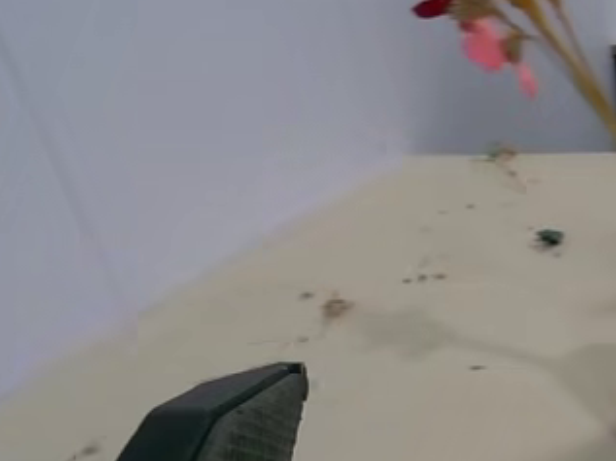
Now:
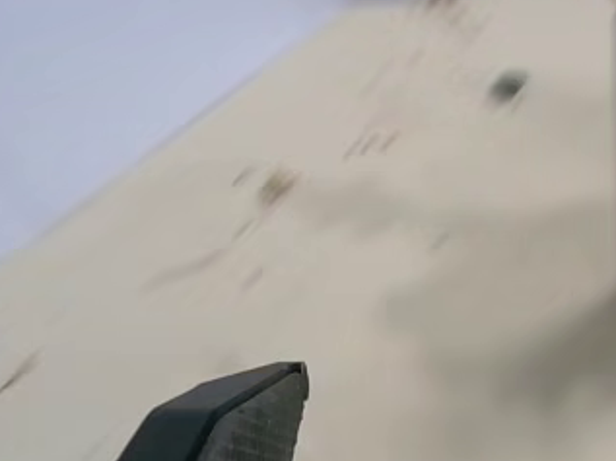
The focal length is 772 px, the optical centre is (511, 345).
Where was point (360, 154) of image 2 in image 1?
[411, 286]
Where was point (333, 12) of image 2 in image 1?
[400, 161]
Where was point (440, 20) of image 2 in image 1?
[499, 171]
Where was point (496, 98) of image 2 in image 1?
[537, 247]
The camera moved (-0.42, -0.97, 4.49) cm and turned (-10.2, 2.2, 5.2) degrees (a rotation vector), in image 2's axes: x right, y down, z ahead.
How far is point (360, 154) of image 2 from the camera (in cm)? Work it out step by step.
In image 1: (411, 286)
Lens distortion: small
With the camera's turn undone = (411, 286) rotated by (10.2, -2.2, -5.2) degrees = (366, 155)
Shift in x = 366 - 360 = 6 px, too small to triangulate
Depth: about 56.5 cm
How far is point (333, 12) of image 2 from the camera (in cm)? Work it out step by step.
In image 1: (400, 161)
Lens distortion: small
With the camera's turn undone = (400, 161) rotated by (10.2, -2.2, -5.2) degrees = (338, 19)
Shift in y = 19 - 12 = 7 px, too small to triangulate
Depth: about 77.5 cm
